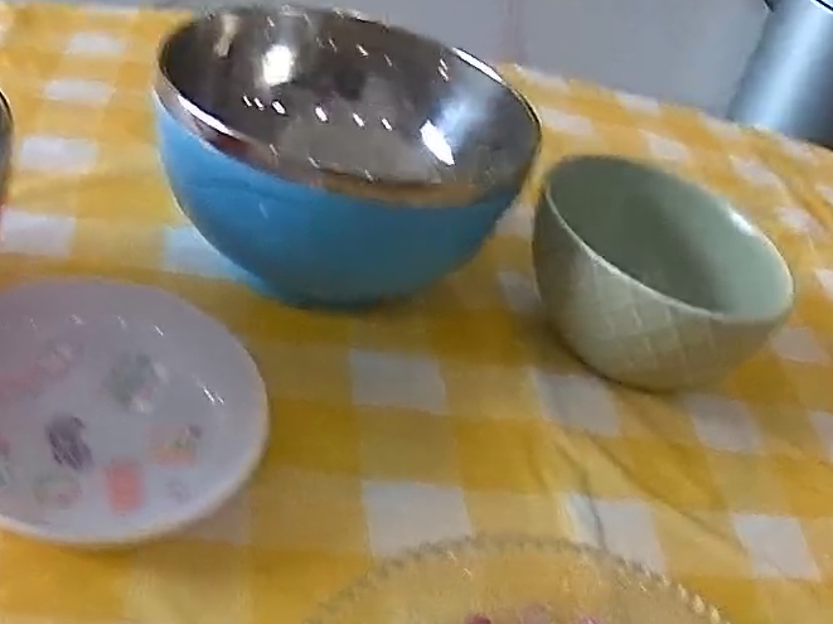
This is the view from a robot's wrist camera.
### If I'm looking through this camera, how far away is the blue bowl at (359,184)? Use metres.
0.246 m.

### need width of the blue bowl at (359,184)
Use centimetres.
10.7 cm.

